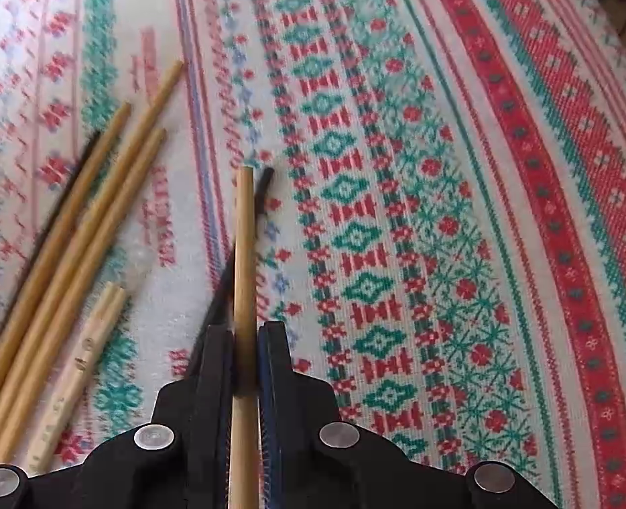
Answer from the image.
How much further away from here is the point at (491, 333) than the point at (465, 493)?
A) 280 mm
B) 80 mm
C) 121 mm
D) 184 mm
B
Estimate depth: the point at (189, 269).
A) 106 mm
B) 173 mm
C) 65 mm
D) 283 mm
B
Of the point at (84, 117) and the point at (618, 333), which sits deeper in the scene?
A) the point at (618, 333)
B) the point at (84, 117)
B
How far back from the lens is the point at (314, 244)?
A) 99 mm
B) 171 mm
B
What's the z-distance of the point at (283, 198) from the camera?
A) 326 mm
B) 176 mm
B
